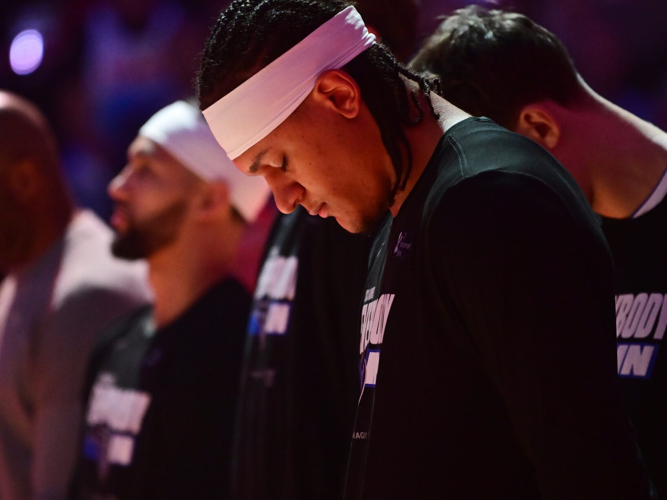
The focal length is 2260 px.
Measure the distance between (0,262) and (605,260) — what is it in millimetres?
5227

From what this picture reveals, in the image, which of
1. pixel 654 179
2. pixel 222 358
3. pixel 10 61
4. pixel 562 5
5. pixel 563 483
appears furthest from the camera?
pixel 10 61

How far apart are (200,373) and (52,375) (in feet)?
3.87

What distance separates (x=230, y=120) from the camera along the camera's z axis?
12.1ft

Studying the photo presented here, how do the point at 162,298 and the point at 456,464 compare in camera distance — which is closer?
the point at 456,464

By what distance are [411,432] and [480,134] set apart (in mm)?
493

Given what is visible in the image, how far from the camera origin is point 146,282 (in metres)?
7.75

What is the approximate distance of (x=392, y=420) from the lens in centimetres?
323

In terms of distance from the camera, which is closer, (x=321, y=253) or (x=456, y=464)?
(x=456, y=464)

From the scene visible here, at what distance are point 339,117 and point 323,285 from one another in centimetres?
143

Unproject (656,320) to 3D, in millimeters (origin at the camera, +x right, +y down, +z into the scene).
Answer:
(589, 128, 4107)

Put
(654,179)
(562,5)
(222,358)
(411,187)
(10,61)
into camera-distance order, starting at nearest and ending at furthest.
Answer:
(411,187) → (654,179) → (222,358) → (562,5) → (10,61)

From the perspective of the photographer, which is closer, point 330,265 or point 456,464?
point 456,464

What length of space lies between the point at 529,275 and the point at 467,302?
0.13 meters

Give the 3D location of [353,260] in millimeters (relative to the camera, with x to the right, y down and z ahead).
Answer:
(44, 22, 4871)

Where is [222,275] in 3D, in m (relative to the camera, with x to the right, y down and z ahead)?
(-0.33, 0.08, 6.74)

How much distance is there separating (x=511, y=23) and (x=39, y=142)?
4038mm

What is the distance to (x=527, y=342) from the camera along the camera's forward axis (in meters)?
2.93

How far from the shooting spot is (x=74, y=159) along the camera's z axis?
11400 mm

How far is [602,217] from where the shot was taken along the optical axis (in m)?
4.50

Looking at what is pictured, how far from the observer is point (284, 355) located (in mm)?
5112

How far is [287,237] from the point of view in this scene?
5378mm

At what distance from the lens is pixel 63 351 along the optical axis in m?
7.26
